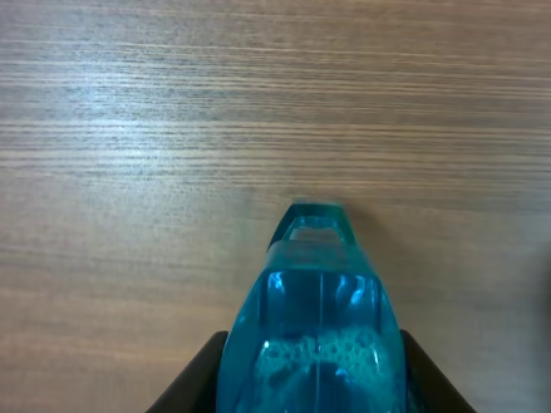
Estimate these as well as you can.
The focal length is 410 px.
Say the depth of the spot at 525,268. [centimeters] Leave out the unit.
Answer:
20.1
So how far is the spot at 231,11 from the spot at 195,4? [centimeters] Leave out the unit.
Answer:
1.7
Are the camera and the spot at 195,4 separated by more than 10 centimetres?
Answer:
Yes.
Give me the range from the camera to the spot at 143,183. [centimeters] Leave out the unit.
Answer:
20.7
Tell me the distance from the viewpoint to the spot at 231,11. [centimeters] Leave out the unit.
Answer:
19.5
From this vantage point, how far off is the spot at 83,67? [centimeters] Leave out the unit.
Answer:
20.3
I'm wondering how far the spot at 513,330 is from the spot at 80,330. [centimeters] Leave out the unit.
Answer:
22.7
